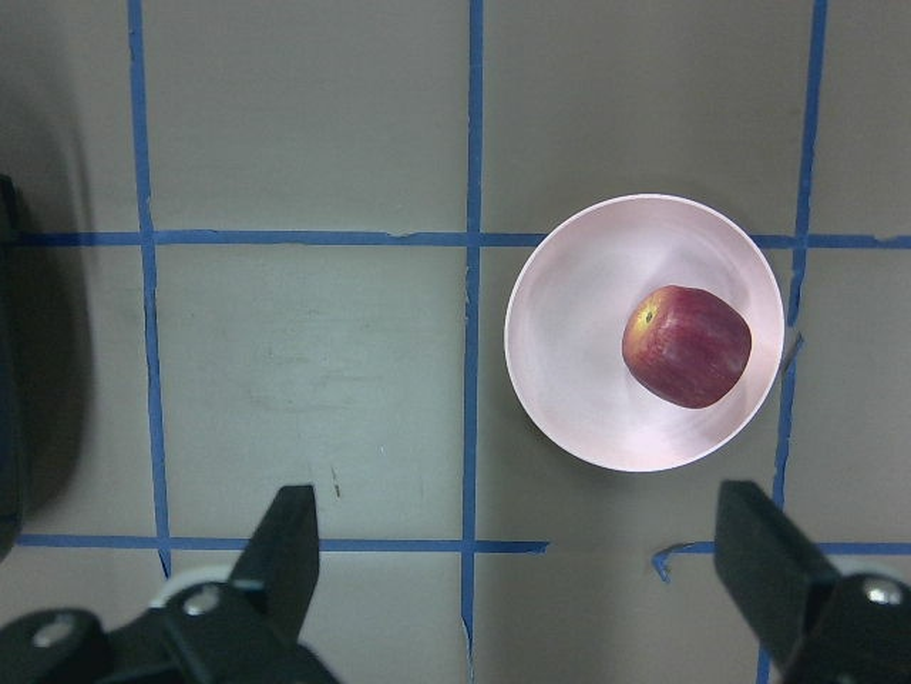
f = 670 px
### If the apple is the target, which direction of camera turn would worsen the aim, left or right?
left

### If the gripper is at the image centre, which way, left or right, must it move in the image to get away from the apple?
left

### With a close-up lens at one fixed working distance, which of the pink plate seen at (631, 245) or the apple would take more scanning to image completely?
the pink plate

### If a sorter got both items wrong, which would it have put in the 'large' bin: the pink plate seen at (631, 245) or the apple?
the apple

